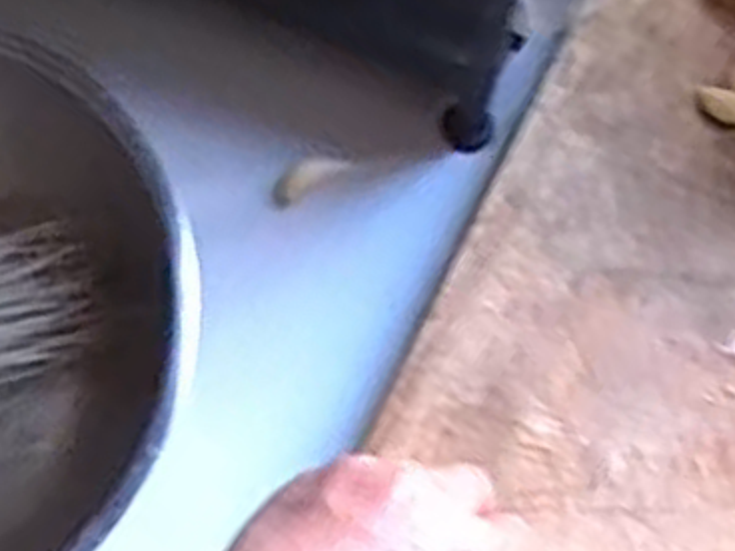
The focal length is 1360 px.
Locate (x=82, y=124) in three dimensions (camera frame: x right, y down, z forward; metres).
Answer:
(-0.113, -0.060, 0.530)

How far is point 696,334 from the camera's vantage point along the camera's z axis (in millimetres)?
500

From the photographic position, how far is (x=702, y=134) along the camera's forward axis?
528 mm

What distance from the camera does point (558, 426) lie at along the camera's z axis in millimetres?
483

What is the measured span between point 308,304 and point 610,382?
0.388ft

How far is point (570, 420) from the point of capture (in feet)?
1.59

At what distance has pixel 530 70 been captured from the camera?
1.798 feet

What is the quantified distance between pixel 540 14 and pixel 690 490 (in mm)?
186

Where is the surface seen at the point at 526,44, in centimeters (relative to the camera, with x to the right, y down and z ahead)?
(6.2, -9.2, 54.6)

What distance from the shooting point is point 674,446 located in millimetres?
484

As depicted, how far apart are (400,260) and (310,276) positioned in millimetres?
36

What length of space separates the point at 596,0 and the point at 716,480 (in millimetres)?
193

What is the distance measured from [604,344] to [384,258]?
0.09m

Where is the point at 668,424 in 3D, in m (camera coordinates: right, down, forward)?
(0.103, 0.051, 0.487)

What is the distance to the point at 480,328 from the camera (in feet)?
1.62

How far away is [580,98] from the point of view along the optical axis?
531mm

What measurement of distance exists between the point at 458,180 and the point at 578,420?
0.11 meters

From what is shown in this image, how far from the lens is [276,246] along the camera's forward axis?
0.54 m
